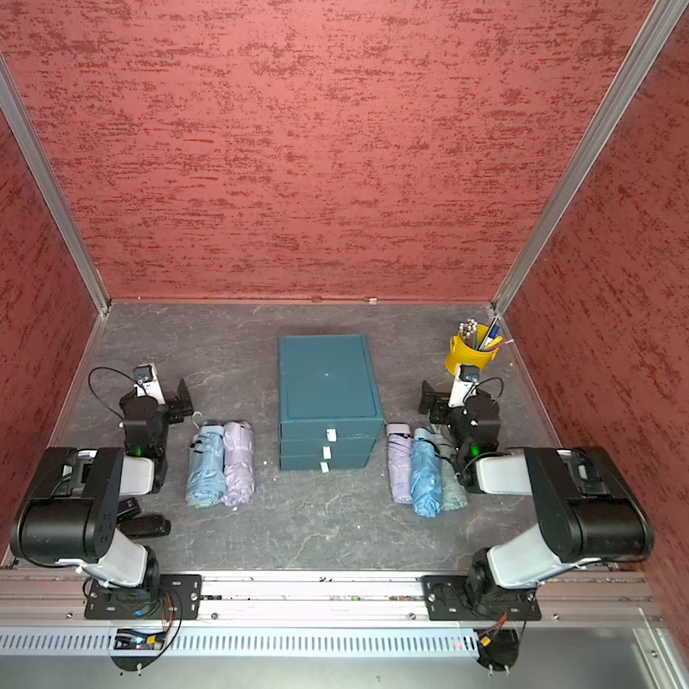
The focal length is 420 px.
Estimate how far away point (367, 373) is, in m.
0.804
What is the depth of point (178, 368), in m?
1.088
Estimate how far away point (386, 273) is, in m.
1.197
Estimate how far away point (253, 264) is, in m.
1.158
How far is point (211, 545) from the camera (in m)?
0.820
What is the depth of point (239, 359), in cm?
110.5
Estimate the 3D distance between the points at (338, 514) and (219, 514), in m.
0.245
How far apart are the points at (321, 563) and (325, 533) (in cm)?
5.7
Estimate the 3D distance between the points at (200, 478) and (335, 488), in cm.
28.7
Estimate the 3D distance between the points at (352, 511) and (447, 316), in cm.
64.2
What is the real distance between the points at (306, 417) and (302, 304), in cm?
58.2
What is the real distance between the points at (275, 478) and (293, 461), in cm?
6.5
